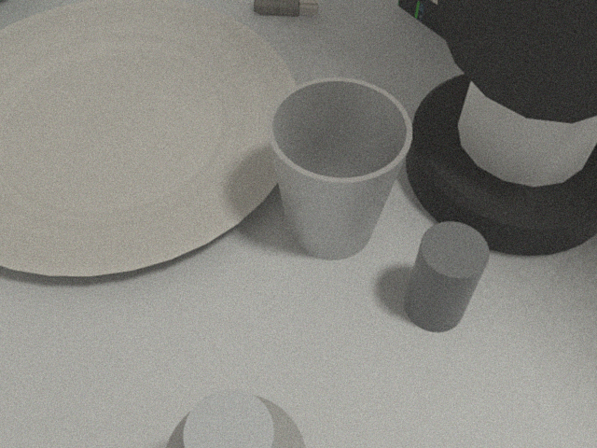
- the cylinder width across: 33 mm.
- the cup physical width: 69 mm.
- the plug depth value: 521 mm.
